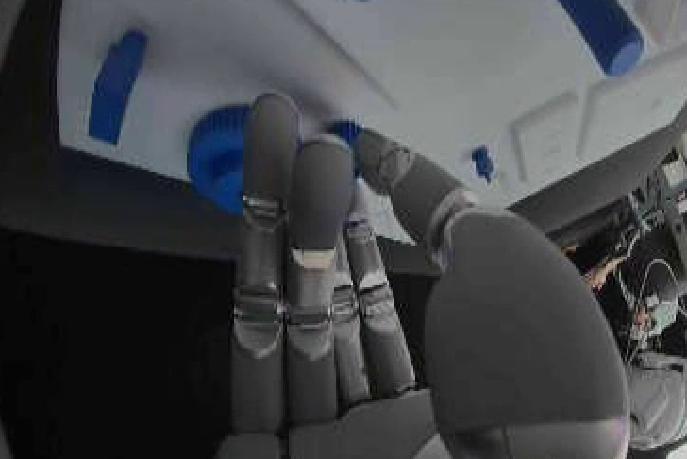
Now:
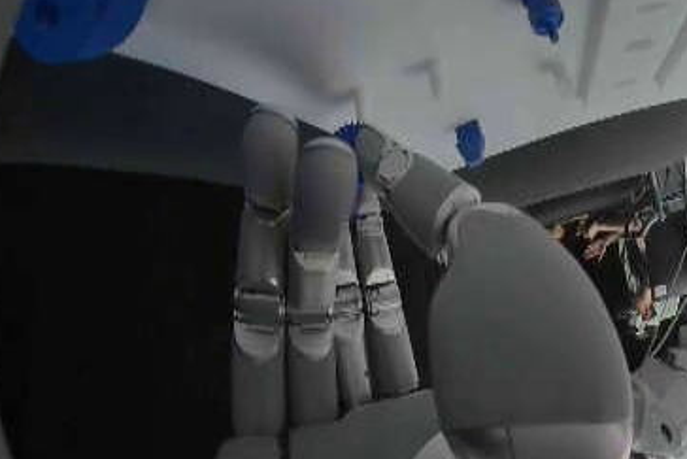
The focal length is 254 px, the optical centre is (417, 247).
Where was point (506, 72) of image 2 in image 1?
[471, 185]
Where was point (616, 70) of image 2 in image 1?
[543, 164]
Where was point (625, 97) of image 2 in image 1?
[560, 171]
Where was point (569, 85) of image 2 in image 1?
[514, 179]
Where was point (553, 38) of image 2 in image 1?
[488, 179]
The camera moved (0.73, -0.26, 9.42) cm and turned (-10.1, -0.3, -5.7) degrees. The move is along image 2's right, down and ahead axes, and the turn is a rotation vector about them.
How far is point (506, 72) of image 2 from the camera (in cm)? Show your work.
Same point in image 1: (471, 185)
Lens distortion: too large to triangulate
Depth by eye ≈ 12.5 cm
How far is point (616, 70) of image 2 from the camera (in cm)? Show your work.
Same point in image 1: (543, 164)
Lens distortion: too large to triangulate
Depth by eye ≈ 11.4 cm
